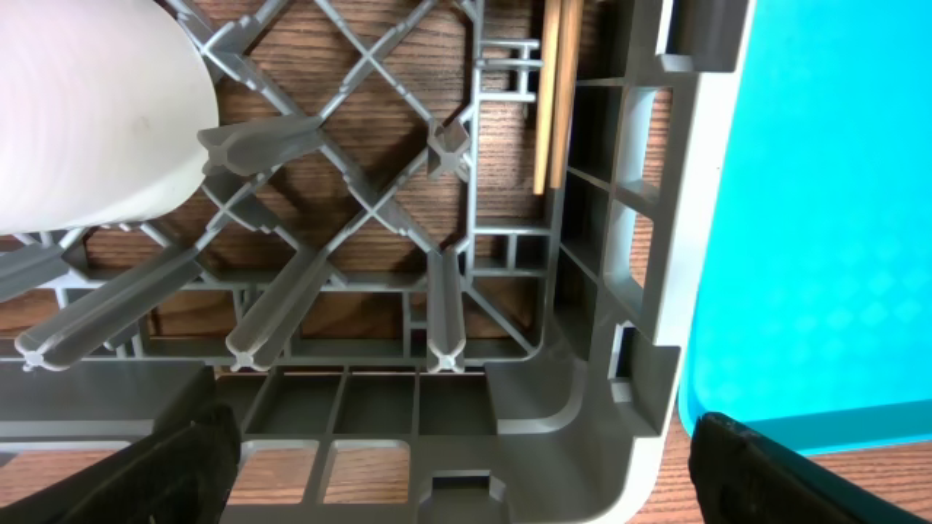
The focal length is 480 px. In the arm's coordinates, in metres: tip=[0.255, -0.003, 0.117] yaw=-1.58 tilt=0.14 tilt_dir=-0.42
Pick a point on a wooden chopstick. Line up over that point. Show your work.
Wooden chopstick: at (548, 88)
Spot straight below the gripper: (456, 343)
Error right in the image: about 0.033 m
Error up in the image: about 0.067 m
Image right, in the arm's axes = (cos(yaw), sin(yaw)) = (cos(-1.58), sin(-1.58)) = (-0.009, -1.000)
Image up, in the arm's axes = (-sin(yaw), cos(yaw)) = (1.000, -0.009)
Move = error right * image right + error up * image up = 0.033 * (-0.009, -1.000) + 0.067 * (1.000, -0.009) = (0.067, -0.034) m
New position = tip + move = (0.255, -0.003) + (0.067, -0.034) = (0.322, -0.037) m
Length of the move = sqrt(0.067^2 + (-0.034)^2) = 0.075 m
Already lined up (within 0.02 m)? 0.075 >= 0.02, so no
